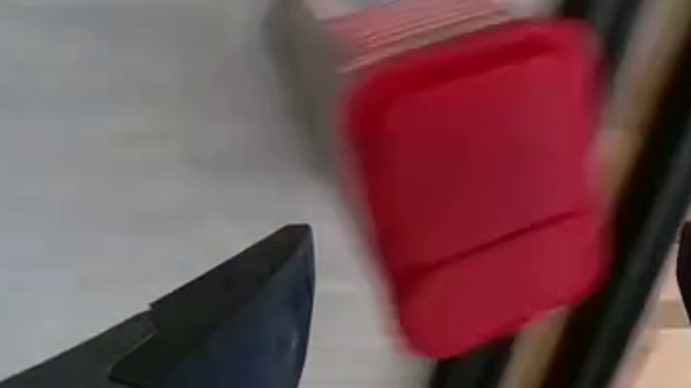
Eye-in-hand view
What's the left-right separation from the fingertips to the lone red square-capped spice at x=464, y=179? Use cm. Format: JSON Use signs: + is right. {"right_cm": -0.6}
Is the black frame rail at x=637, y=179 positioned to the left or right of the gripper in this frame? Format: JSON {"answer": "right"}
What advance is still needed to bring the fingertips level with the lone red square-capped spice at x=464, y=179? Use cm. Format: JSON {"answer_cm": 1.4}
